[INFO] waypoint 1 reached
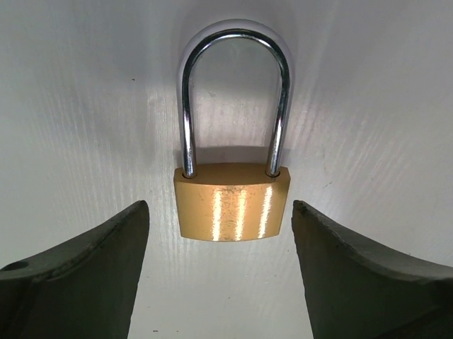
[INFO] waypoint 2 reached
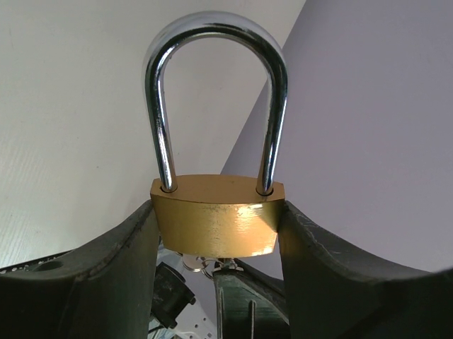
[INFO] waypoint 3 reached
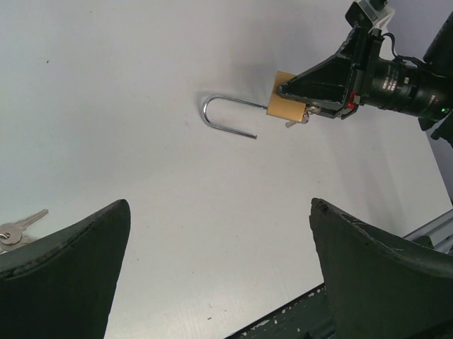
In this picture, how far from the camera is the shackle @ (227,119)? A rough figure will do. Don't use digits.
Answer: four hundred eighteen millimetres
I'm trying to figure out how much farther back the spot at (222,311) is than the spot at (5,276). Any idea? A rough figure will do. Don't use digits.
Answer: two hundred eighty-five millimetres
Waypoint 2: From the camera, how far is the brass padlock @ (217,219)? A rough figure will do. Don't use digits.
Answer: one hundred twenty-six millimetres
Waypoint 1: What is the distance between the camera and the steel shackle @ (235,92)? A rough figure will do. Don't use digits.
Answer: one hundred twenty-eight millimetres
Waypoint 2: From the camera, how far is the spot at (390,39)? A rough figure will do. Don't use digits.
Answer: six hundred forty-one millimetres
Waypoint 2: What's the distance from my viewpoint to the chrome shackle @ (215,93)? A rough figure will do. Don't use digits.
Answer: five hundred forty-nine millimetres
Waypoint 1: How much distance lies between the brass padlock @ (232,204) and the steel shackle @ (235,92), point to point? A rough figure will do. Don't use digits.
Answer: fifty-seven millimetres
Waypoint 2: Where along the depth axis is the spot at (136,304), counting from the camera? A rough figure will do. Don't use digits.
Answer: ninety-six millimetres
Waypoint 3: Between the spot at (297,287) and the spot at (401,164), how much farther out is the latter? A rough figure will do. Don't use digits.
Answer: one hundred ninety millimetres
